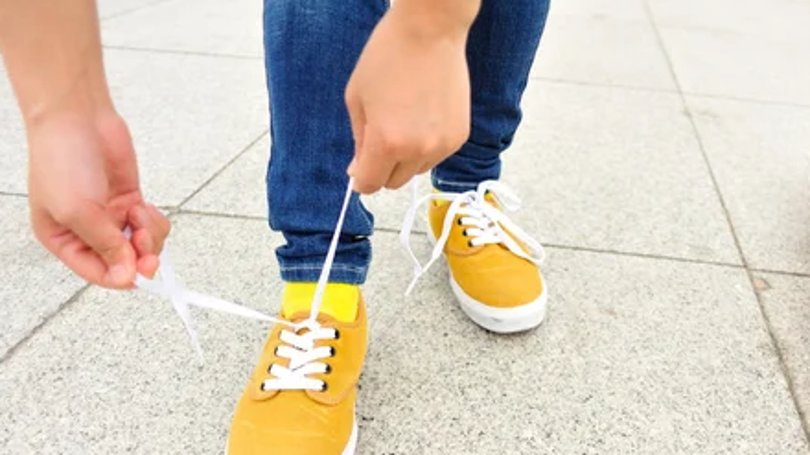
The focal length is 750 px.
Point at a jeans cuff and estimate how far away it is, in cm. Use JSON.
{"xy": [317, 271], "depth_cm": 70.1}
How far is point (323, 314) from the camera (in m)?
0.697
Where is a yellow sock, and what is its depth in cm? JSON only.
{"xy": [330, 301], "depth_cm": 70.5}
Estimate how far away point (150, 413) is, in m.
0.677
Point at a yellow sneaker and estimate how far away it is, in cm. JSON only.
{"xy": [297, 424], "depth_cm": 62.3}
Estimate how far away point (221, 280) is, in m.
0.865
